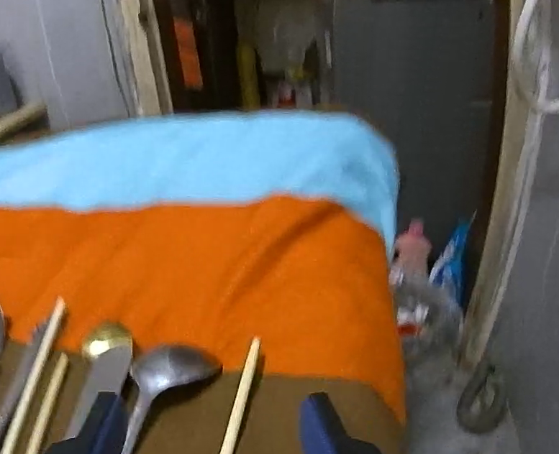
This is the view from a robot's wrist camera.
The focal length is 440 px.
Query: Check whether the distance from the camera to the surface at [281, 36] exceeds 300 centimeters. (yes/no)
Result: no
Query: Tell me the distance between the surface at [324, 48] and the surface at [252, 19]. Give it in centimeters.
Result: approximately 79 centimeters
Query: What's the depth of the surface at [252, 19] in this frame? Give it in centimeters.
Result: approximately 185 centimeters
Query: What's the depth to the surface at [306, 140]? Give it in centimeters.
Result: approximately 39 centimeters
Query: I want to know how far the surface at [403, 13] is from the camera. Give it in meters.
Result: approximately 0.99 meters
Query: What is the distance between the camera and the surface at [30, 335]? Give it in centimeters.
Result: approximately 22 centimeters
